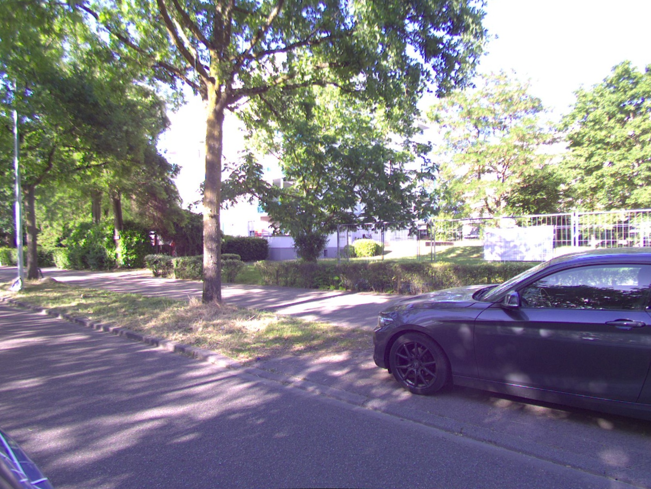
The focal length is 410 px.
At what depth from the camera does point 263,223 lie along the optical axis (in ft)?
112

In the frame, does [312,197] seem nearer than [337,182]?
Yes

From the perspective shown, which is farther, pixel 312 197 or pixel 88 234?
pixel 88 234

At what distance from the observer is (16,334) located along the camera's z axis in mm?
7688

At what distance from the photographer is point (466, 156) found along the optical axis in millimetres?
25457

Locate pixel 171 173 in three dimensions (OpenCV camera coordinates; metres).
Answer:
(-7.71, -3.45, 20.41)

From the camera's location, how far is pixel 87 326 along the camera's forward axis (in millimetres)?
8399

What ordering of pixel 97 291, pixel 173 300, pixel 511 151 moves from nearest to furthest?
pixel 173 300
pixel 97 291
pixel 511 151

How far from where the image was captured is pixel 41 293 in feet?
46.2

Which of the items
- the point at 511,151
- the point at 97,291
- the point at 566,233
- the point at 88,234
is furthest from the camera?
the point at 566,233

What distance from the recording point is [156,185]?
2254cm

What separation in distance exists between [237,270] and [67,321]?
768cm

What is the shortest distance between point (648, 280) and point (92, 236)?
27.5m

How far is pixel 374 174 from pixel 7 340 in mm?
11572

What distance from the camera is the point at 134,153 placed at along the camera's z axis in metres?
19.2

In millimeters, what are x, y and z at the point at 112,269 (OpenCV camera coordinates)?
(-12538, 1416, 23941)

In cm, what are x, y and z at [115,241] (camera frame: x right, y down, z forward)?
(-1228, -20, 2377)

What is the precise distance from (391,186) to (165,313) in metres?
9.67

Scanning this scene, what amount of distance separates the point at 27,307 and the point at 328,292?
8354mm

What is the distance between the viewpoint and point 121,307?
1026 cm

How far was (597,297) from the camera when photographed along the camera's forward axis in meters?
4.46

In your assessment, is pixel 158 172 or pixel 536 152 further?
pixel 536 152

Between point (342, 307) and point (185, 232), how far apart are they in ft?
61.9
